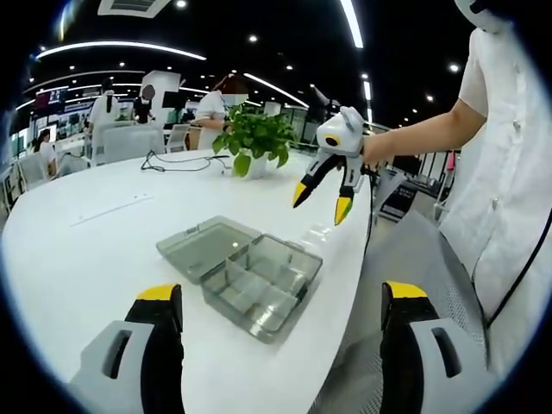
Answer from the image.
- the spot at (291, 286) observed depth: 27.8 centimeters.
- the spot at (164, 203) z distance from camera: 43.4 centimeters.
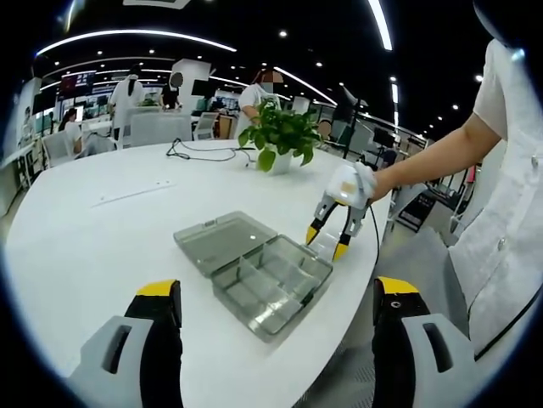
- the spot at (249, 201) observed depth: 50.7 centimeters.
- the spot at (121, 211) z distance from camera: 31.9 centimeters.
